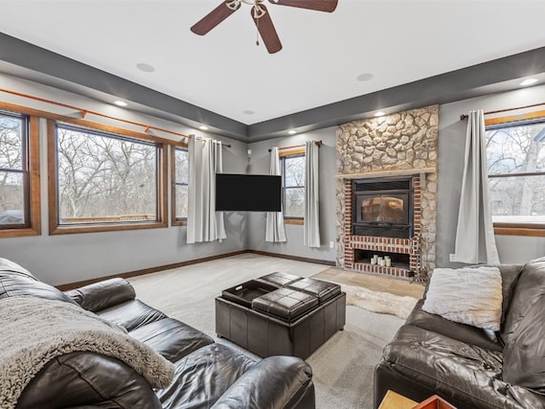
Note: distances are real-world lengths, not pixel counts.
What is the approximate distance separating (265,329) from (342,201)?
3.20 meters

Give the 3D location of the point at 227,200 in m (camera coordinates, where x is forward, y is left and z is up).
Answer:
(4.86, 0.84, 0.07)

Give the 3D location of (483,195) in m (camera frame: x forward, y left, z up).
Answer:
(3.35, -2.85, 0.12)

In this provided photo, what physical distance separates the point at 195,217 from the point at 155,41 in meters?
2.91

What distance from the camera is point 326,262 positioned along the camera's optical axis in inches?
194

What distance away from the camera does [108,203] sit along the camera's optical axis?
4081 millimetres

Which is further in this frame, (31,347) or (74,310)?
(74,310)

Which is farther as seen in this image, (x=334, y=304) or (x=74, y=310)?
(x=334, y=304)

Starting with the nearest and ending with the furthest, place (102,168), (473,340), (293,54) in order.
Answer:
(473,340)
(293,54)
(102,168)

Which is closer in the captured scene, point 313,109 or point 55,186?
point 55,186

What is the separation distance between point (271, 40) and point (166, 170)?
322 centimetres

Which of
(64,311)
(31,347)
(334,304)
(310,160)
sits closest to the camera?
(31,347)

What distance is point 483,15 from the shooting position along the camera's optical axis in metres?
2.30

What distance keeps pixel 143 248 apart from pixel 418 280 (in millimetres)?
4384

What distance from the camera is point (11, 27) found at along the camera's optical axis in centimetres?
264

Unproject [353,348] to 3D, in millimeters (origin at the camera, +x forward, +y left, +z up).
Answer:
(2147, -692, -1215)

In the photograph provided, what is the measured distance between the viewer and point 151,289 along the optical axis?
361 cm

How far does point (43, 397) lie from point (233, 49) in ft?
10.4

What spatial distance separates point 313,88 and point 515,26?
2.27 meters

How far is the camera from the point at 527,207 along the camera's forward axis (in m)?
3.26

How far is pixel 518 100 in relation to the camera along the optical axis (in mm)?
3217

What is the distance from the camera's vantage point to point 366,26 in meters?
2.47

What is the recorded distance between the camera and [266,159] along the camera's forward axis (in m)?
5.87
